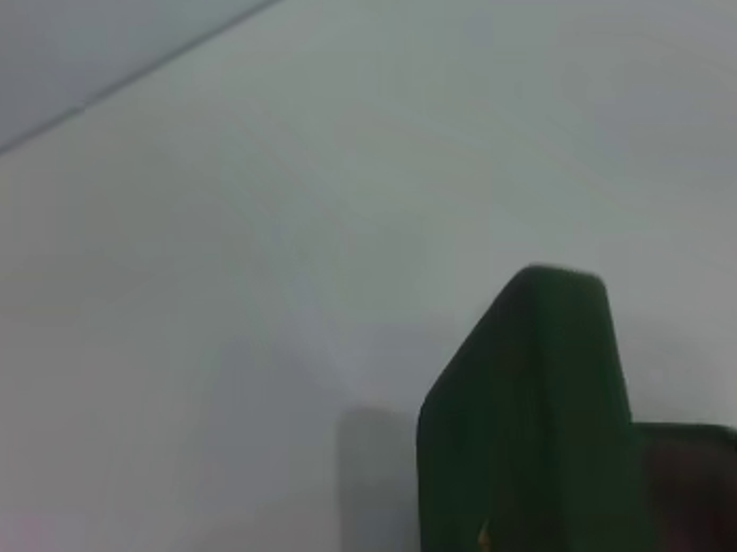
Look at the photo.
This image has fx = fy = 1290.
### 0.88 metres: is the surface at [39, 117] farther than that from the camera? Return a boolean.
false

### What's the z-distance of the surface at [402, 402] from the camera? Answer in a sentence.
It's roughly 0.323 metres from the lens.

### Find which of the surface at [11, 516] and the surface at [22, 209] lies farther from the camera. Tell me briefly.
The surface at [22, 209], by depth.

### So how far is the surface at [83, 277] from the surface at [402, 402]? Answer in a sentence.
It comes to 0.090 metres.

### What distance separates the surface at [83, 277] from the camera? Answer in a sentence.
It's about 0.338 metres away.

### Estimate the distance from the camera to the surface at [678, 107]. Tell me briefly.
Looks like 0.393 metres.

